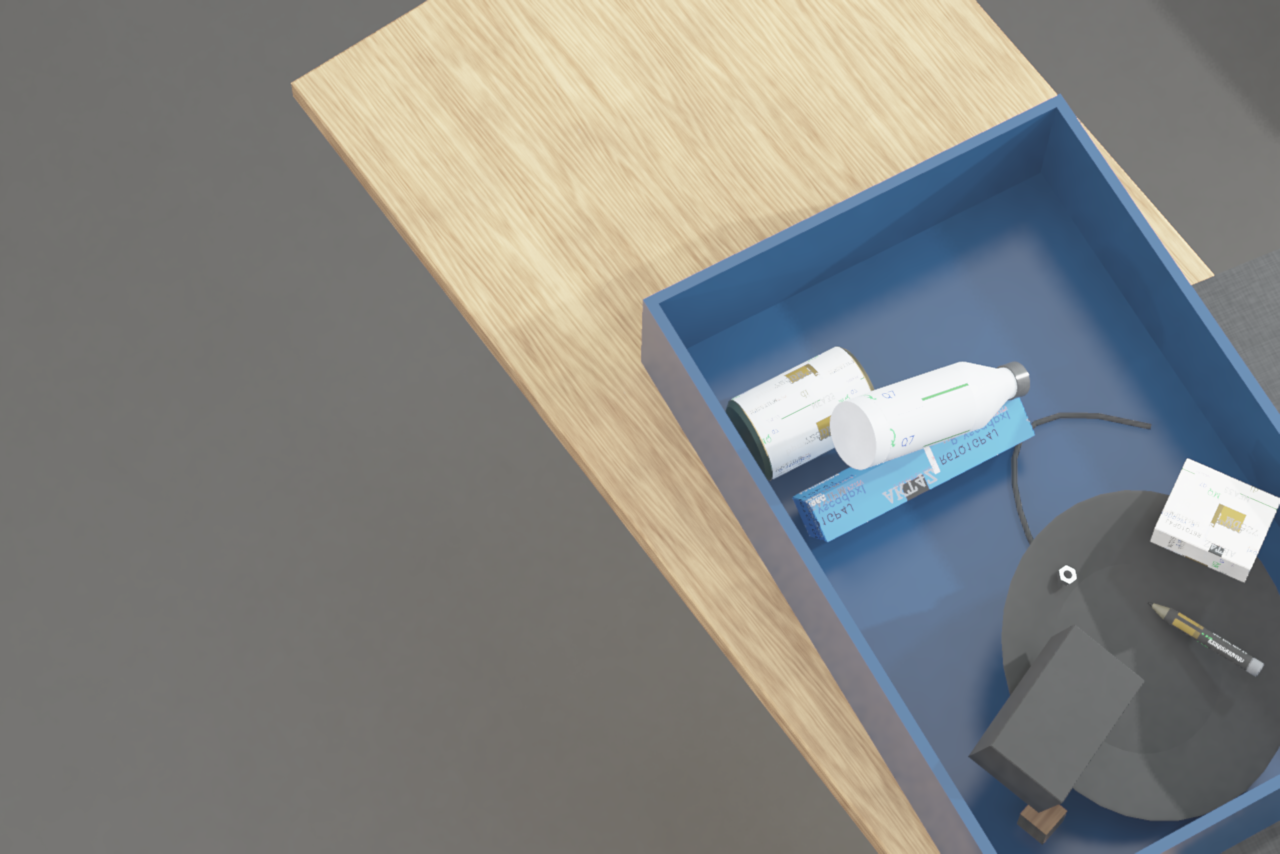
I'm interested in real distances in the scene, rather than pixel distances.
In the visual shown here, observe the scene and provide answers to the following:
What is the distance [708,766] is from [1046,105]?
39.89 inches

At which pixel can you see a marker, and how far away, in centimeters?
(1208, 639), 286.7 centimeters

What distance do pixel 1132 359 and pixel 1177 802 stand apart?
399mm

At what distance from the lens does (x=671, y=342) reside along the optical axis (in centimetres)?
288.6

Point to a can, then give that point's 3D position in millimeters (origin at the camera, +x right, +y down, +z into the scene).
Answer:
(796, 410), at (128, -13, 2910)

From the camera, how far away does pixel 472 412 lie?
3892 mm

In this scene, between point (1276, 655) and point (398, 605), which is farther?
point (398, 605)

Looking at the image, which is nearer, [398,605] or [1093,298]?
[1093,298]

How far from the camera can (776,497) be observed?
9.289 ft

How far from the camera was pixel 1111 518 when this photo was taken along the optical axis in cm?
287.1

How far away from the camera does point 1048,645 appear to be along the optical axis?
2.800 m

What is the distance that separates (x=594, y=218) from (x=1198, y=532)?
59.5 cm

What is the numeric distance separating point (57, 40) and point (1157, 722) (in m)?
1.762

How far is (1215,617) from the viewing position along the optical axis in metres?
2.901

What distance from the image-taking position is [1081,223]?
120.11 inches

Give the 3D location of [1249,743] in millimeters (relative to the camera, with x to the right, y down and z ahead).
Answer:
(491, 255, 2873)

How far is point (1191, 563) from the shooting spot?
2.899 meters

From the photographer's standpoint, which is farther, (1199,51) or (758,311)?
(1199,51)

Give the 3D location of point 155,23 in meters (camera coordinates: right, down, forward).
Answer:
(-0.556, -0.463, 4.085)
